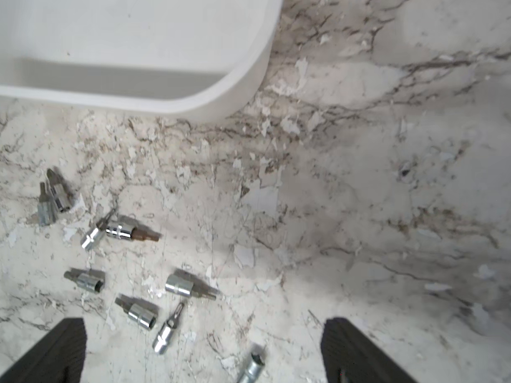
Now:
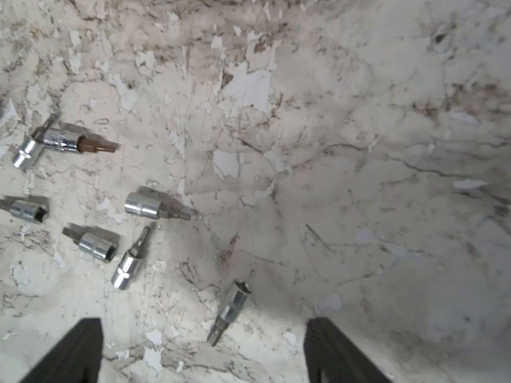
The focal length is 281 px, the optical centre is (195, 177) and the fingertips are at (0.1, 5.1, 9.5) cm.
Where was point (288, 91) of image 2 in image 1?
[291, 203]
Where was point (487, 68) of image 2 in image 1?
[443, 197]
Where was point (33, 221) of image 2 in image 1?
[93, 291]
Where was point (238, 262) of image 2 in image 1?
[254, 337]
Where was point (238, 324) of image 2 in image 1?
out of view
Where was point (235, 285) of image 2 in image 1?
[251, 356]
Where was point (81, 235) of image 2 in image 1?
[130, 306]
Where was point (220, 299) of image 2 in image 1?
[239, 368]
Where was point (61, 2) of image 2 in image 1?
[122, 126]
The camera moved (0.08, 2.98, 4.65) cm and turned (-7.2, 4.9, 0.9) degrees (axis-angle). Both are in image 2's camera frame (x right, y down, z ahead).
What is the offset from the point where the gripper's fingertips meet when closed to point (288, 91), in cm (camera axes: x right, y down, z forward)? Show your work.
Match in image 1: (291, 203)
Lens distortion: small, but non-square pixels can throw off triangulation
Depth by eye ≈ 13.1 cm
Right of the camera ≈ 4.3 cm
Down from the camera ≈ -3.7 cm
Offset = (right, down, depth) − fingertips = (4.3, -3.7, 13.1) − (0.1, 5.1, 9.5) = (4.2, -8.8, 3.6) cm
Between the fingers? no
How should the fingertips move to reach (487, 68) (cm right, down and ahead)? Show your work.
Match in image 1: (443, 197)
Lens distortion: small, but non-square pixels can throw off triangulation
Depth by eye ≈ 11.3 cm
Right of the camera ≈ 11.8 cm
Down from the camera ≈ -4.1 cm
Offset = (right, down, depth) − fingertips = (11.8, -4.1, 11.3) − (0.1, 5.1, 9.5) = (11.7, -9.2, 1.8) cm
Between the fingers? no
